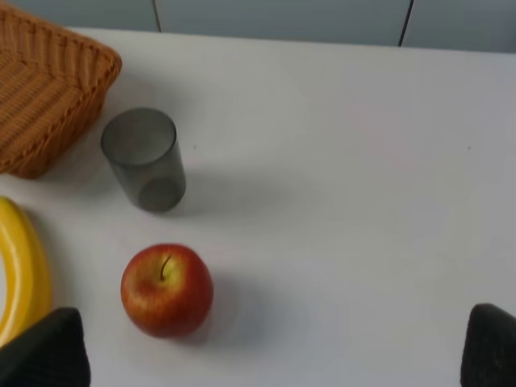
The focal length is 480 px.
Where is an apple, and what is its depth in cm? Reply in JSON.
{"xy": [167, 289], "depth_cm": 40.8}
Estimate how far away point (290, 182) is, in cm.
54.0
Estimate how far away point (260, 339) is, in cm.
45.3
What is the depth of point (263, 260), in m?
0.494
